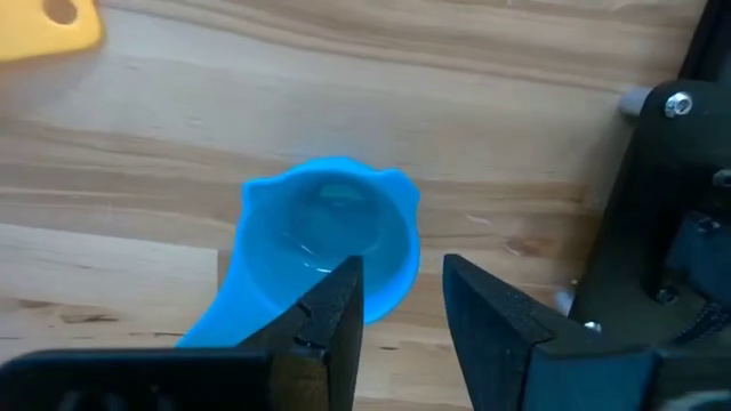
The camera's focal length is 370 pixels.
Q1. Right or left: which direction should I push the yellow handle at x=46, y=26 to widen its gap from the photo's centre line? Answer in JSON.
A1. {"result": "left"}

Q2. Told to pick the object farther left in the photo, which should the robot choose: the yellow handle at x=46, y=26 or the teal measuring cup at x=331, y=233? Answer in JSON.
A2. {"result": "the yellow handle"}

